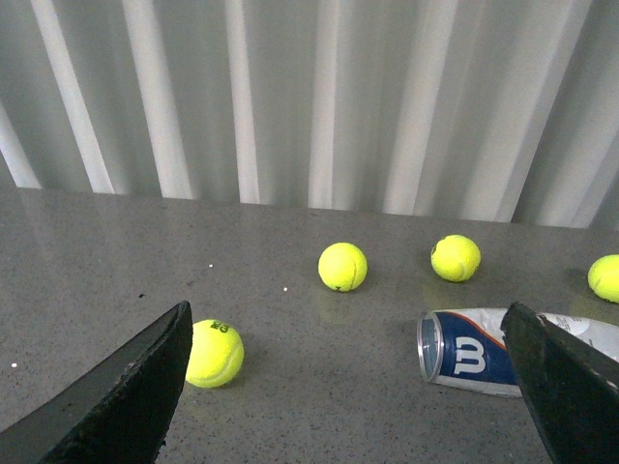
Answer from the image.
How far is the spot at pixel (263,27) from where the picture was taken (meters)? 0.585 meters
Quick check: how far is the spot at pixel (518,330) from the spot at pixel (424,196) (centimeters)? 66.2 centimeters
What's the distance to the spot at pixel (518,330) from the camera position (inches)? 3.7 inches
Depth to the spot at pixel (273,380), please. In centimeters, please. 40.5 centimeters
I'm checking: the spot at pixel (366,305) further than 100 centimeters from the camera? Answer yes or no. no
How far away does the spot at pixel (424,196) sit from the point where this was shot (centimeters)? 72.7 centimeters
